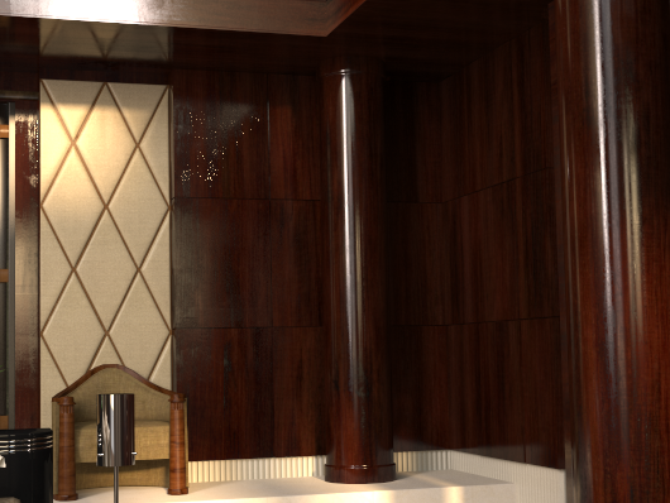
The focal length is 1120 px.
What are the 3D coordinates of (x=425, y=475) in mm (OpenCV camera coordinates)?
(421, 1047, 5235)

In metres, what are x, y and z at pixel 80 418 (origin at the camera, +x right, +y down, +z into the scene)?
(-1.11, 0.73, 4.85)

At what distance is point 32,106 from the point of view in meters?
5.24

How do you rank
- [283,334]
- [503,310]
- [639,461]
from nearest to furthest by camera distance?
1. [639,461]
2. [503,310]
3. [283,334]

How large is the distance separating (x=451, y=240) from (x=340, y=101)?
35.9 inches

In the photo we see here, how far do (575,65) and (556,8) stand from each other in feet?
0.66

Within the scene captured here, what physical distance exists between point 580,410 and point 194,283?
255cm

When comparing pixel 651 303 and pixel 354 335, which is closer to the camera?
pixel 651 303

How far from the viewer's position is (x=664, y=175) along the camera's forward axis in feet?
9.83

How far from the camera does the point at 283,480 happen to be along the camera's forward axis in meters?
5.12

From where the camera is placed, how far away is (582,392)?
9.84ft

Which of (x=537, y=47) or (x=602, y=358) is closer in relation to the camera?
(x=602, y=358)

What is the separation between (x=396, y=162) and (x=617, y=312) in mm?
2711

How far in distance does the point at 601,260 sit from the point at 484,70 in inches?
92.3

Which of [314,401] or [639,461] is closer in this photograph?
[639,461]

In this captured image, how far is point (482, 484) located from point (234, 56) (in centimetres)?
219

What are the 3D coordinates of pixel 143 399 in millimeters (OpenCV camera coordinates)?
(-852, 661, 4954)

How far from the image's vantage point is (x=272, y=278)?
5.30 m

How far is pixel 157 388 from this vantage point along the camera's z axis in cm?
499

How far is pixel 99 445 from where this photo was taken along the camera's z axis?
280 cm

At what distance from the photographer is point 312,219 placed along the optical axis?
17.7 ft

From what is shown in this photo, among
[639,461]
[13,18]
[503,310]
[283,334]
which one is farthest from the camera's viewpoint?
[283,334]

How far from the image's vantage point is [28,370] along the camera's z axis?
512 cm
